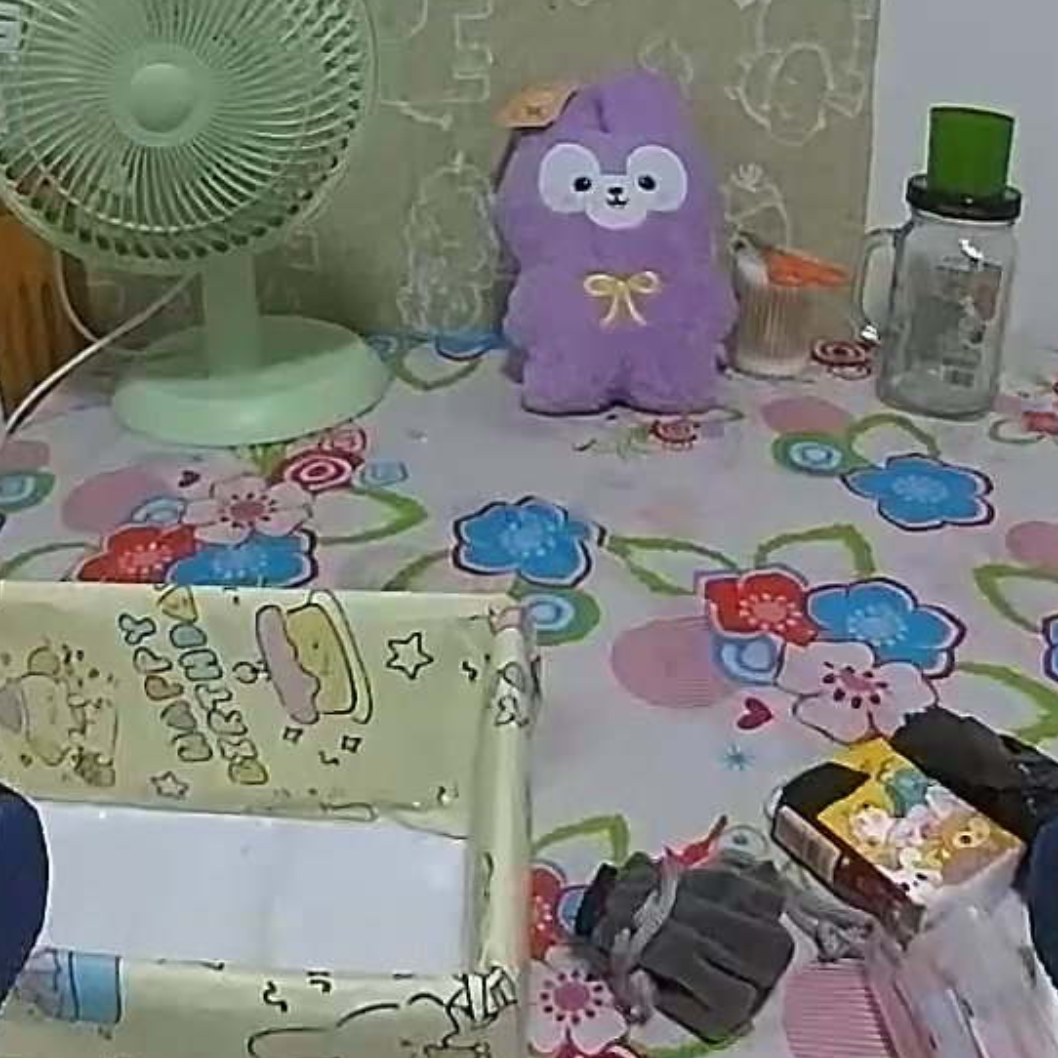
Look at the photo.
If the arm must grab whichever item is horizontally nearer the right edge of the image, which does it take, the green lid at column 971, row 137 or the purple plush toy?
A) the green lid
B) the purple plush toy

A) the green lid

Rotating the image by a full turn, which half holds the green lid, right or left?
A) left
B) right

B) right

